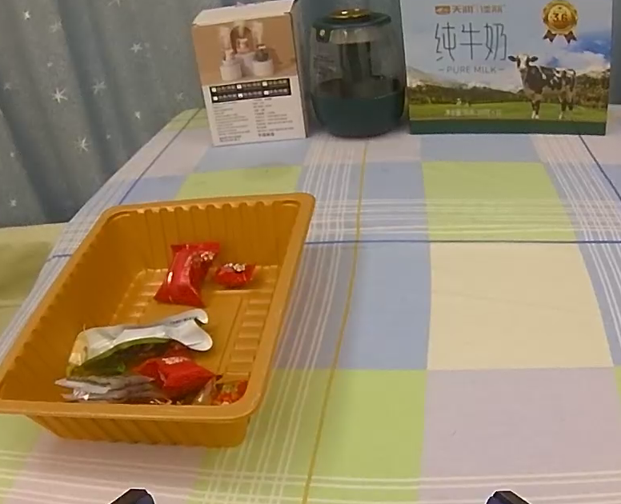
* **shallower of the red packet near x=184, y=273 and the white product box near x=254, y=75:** red packet
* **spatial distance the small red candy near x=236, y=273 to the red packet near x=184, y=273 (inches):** 1.9
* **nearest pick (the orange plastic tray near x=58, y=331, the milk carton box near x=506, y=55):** orange plastic tray
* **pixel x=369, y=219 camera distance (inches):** 24.7
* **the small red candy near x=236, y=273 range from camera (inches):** 21.6
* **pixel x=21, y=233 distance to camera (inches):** 44.8
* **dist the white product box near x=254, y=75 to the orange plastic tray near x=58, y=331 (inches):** 18.1
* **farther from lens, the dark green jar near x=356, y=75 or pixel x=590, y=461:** dark green jar near x=356, y=75
